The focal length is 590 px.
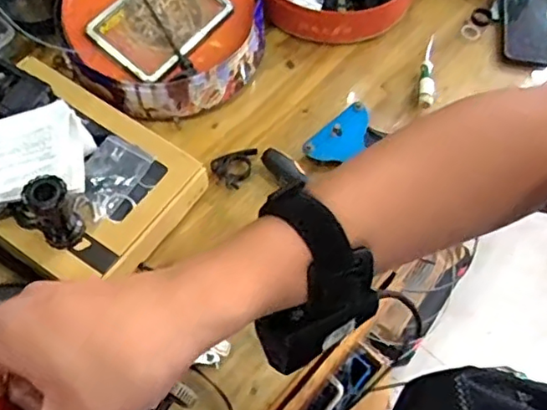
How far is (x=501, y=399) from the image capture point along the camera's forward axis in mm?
458

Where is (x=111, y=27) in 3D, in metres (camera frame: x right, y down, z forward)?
(-0.227, -0.250, 0.838)

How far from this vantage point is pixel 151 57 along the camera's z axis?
838mm

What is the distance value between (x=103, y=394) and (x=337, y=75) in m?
0.781

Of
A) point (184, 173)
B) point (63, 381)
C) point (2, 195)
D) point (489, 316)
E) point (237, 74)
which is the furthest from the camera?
point (489, 316)

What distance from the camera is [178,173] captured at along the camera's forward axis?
0.769 m

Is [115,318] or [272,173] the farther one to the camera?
[272,173]

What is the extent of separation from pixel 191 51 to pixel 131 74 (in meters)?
0.091

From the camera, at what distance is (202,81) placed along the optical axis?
0.816m

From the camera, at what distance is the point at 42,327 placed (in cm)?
26.0

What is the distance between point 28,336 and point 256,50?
0.683 m

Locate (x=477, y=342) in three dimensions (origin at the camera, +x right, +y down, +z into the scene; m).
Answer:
(0.558, 0.377, 1.599)

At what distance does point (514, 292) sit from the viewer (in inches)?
60.69

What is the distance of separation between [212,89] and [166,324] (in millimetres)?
626

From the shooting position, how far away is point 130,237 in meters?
0.745

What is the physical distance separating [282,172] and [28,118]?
0.325 meters

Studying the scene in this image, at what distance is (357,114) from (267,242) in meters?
0.626

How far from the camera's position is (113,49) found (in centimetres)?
83.0

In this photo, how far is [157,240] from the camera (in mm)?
760

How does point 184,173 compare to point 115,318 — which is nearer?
point 115,318

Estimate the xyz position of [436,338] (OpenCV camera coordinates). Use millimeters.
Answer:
(445, 365, 1599)

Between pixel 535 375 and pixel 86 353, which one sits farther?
pixel 535 375

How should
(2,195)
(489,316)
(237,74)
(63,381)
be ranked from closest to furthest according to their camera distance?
(63,381) → (2,195) → (237,74) → (489,316)
